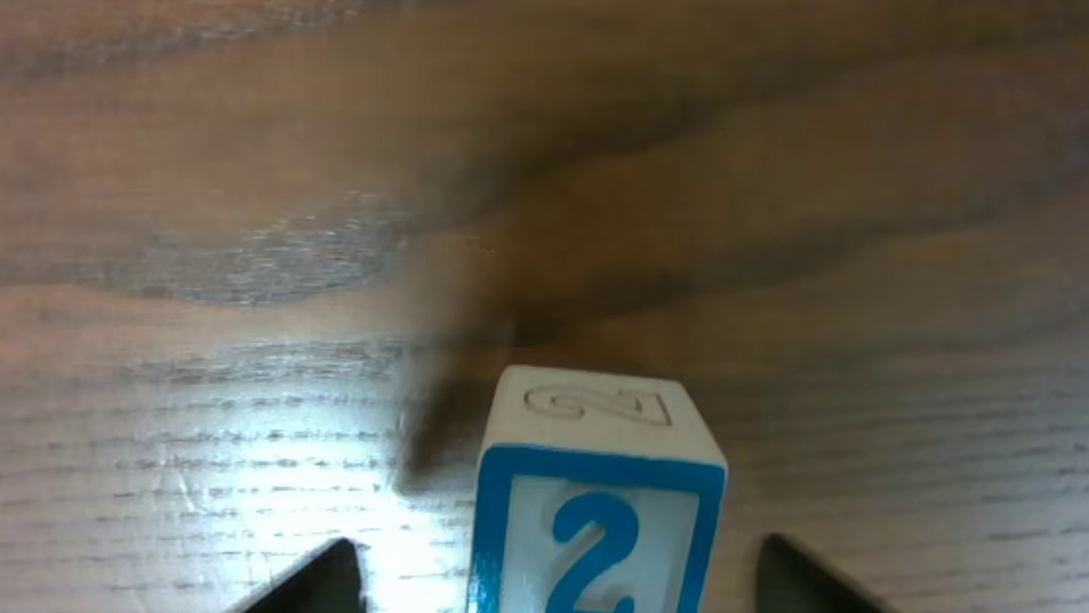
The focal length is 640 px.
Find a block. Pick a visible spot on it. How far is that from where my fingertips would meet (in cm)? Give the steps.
Where the fingertips would meet: pixel (548, 586), depth ≈ 9.5 cm
Block: pixel (601, 483), depth ≈ 7.5 cm
Forward = object depth - fingertip depth = 7.5 - 9.5 = -2.0 cm
Right of the fingertips ≈ 0.6 cm
Down from the fingertips ≈ -1.9 cm
Straight-line distance = √(forward² + right² + down²) = √((-2.0)² + 0.6² + (-1.9)²) = 2.8 cm
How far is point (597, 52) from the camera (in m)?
0.090
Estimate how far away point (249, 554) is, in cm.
11.3
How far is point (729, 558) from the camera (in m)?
0.112
